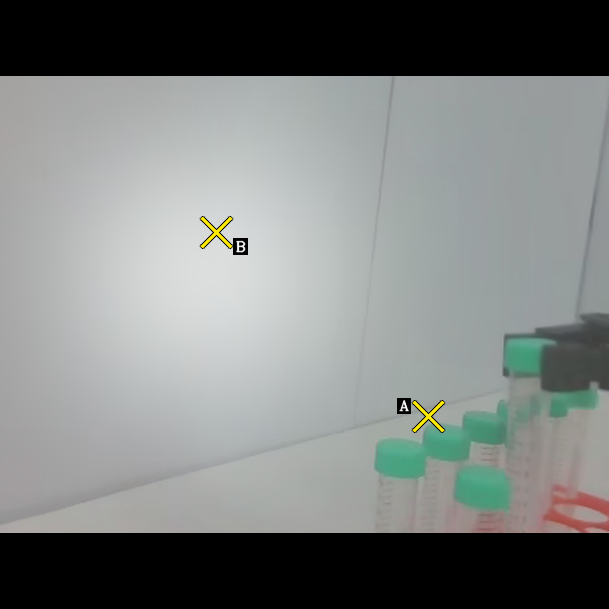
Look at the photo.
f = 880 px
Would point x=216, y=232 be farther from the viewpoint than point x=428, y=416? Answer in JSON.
{"result": false}
